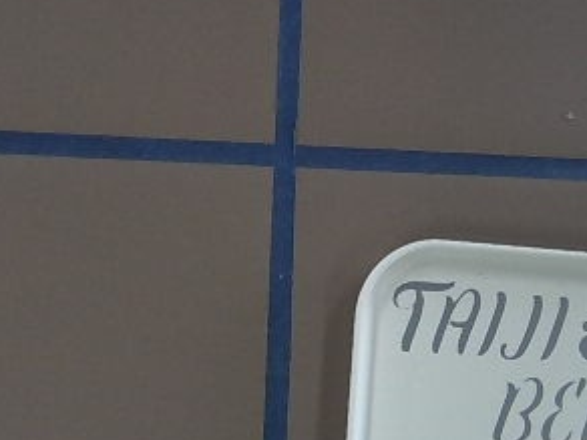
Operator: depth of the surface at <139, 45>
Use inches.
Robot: 16.1
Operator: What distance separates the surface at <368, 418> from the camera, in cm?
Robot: 39.4
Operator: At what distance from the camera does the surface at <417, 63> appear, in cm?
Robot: 41.6
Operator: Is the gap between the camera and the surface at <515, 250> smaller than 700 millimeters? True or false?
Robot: true
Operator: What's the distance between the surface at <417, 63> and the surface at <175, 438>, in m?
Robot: 0.193
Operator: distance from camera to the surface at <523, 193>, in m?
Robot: 0.412
